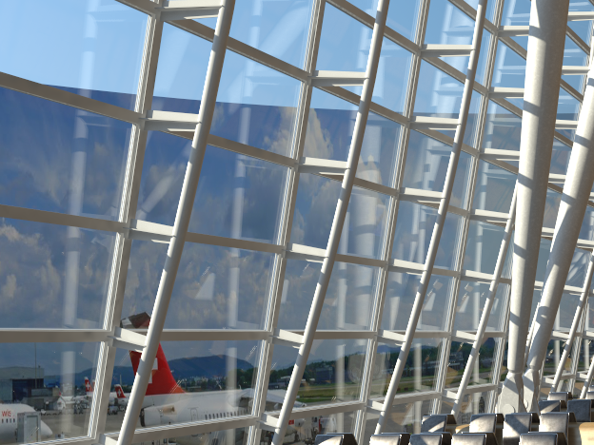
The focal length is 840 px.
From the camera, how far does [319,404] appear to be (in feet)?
39.3

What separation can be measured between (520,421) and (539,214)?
337cm

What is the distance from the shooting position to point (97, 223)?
27.2ft

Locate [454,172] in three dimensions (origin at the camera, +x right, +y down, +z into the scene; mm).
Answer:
(2352, -741, 12501)

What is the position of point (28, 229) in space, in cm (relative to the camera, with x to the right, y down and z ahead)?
(-245, 7, 776)

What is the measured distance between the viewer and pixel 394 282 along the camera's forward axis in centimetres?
1338

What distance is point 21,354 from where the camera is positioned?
7815 mm

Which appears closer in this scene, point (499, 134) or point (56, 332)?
point (56, 332)

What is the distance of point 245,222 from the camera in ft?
33.5

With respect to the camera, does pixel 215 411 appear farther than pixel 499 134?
No

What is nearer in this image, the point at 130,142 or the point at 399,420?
the point at 130,142

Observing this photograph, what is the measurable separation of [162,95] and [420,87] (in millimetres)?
5616

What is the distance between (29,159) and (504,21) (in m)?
10.6

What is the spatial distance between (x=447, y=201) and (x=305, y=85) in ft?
10.0

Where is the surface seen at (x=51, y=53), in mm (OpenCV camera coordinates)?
(-2214, -1522, 7783)

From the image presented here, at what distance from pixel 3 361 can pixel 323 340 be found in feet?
17.1

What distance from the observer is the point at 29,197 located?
774 cm

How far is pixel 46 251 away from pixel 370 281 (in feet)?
19.7

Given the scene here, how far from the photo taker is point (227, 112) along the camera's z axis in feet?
32.1

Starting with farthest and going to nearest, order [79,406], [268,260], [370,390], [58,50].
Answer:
[370,390]
[268,260]
[79,406]
[58,50]

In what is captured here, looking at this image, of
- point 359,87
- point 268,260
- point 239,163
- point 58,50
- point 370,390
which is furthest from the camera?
point 370,390

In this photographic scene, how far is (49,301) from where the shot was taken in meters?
8.02

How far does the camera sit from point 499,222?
14858 mm
